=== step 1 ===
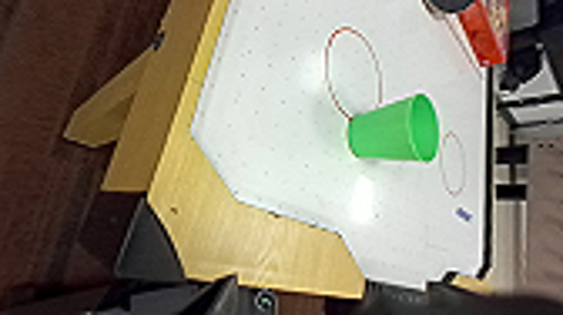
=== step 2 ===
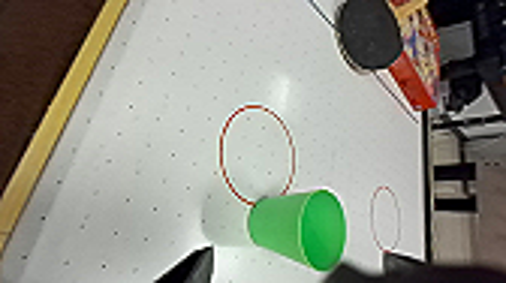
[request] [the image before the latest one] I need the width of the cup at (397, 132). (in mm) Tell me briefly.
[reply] The cup at (397, 132): about 58 mm.
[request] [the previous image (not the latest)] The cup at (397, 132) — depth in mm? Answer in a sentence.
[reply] The cup at (397, 132) sits about 314 mm away.
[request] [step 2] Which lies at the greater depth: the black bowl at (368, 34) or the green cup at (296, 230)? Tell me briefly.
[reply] Probably the black bowl.
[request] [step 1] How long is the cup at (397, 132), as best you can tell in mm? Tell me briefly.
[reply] around 103 mm
